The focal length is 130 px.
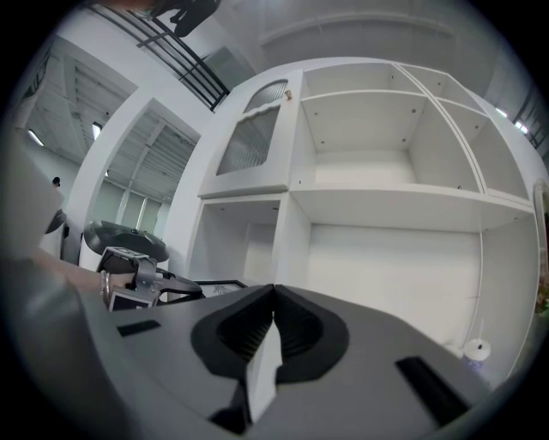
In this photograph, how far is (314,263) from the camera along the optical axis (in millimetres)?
406

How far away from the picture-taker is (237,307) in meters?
0.068

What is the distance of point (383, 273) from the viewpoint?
0.304 metres

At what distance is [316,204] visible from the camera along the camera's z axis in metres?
0.272

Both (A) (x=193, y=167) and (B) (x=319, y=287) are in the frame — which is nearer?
(B) (x=319, y=287)

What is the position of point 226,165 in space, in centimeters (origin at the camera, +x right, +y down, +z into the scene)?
(-14.5, -15.7, 34.5)

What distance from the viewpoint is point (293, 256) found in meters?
0.280

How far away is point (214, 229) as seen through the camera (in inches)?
15.62

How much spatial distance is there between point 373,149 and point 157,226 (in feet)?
22.011

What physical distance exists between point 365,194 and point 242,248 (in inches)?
18.51

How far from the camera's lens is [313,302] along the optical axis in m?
0.076

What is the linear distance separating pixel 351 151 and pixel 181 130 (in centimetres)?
205.5

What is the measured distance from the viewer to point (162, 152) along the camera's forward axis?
1.993m

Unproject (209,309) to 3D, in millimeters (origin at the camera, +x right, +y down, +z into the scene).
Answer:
(-38, 52, 61)

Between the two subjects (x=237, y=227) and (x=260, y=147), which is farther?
(x=237, y=227)

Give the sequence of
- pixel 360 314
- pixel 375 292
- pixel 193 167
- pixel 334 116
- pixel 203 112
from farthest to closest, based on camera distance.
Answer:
1. pixel 203 112
2. pixel 193 167
3. pixel 334 116
4. pixel 375 292
5. pixel 360 314

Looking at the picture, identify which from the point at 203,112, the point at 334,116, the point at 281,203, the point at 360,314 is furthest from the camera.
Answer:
the point at 203,112

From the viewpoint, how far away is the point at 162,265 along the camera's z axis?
23.83 inches

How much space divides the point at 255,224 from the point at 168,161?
3196mm

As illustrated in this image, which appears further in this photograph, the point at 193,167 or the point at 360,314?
the point at 193,167

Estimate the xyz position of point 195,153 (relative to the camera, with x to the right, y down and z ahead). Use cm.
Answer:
(-94.4, -77.5, 127.0)

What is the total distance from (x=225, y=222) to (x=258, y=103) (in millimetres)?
470

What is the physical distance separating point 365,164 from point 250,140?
1.391ft
